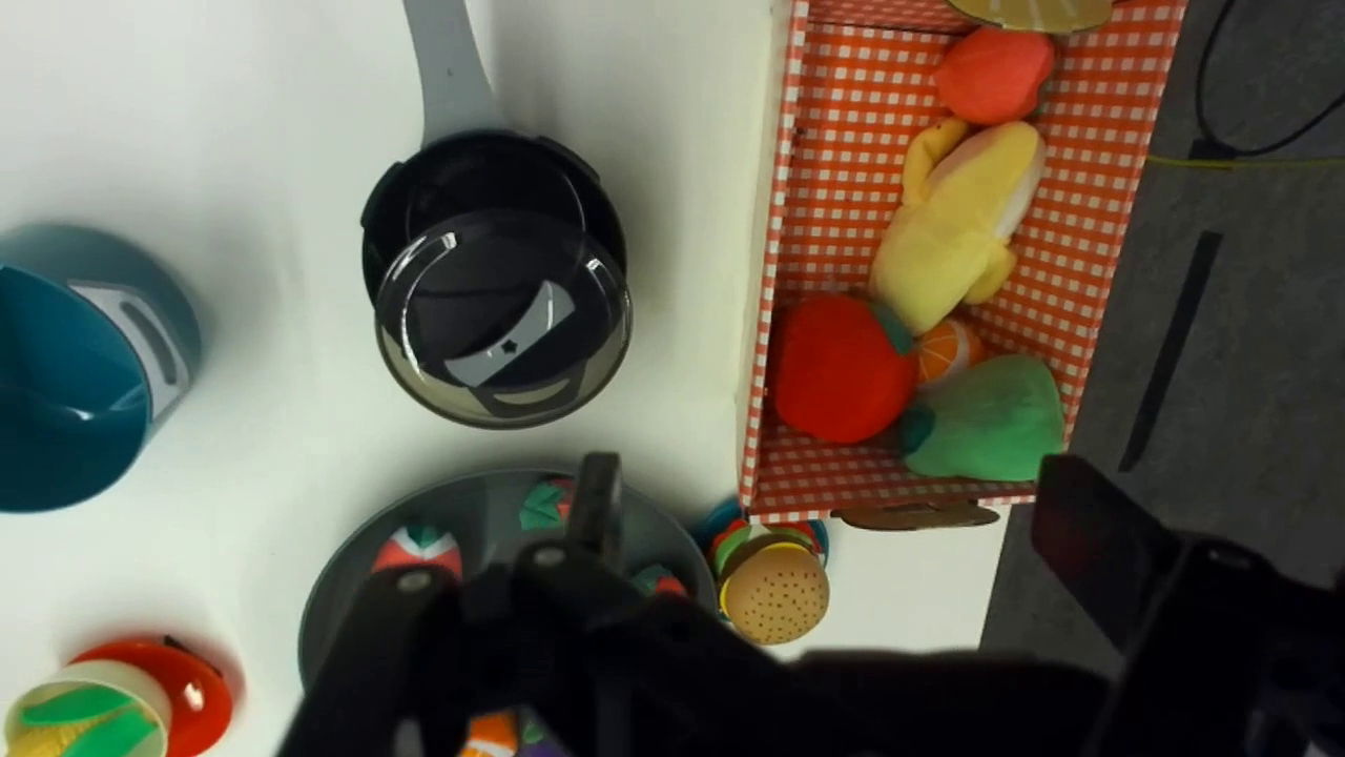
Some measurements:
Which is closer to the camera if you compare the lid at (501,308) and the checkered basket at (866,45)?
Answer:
the lid
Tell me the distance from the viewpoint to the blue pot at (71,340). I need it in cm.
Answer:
38.2 cm
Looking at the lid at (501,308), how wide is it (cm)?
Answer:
10.9 cm
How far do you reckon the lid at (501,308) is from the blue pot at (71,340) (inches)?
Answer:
9.0 in
